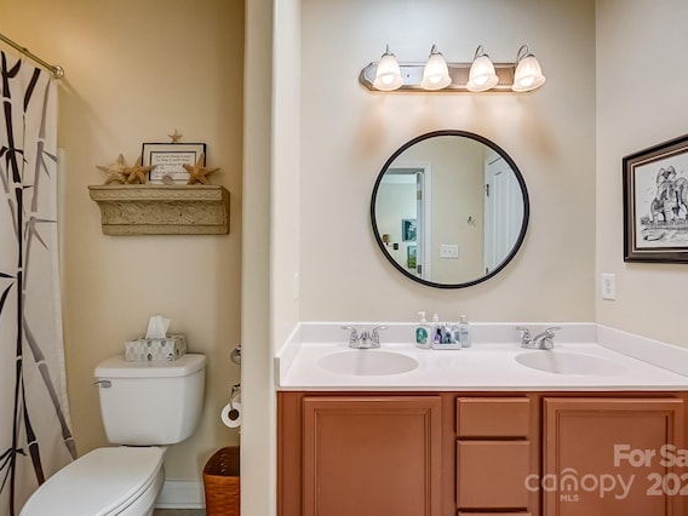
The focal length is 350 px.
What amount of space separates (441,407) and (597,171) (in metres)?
1.46

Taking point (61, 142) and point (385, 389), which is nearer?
point (385, 389)

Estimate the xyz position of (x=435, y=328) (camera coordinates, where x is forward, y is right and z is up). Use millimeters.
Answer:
(1697, 451, -349)

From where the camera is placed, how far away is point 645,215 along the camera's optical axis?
145cm

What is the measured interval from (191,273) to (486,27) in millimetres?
1959

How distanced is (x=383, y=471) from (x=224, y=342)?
96 cm

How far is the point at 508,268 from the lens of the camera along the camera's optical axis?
5.84 ft

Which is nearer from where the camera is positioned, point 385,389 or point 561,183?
point 385,389

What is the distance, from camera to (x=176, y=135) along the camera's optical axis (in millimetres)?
1747

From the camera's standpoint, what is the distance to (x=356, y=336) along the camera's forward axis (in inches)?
67.9

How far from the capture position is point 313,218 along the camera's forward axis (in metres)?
1.79

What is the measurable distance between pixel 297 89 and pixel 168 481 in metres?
2.05

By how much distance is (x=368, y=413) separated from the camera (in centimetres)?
123

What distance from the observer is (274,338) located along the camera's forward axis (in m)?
1.23

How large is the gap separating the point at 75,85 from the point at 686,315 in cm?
286

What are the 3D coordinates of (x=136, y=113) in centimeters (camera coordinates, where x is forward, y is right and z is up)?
(176, -104, 72)

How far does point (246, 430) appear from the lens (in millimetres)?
1181

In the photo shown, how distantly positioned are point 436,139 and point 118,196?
1568 mm

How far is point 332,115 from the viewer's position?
1.79 meters

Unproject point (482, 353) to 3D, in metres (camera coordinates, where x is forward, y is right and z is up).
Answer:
(1.64, 0.66, -0.45)
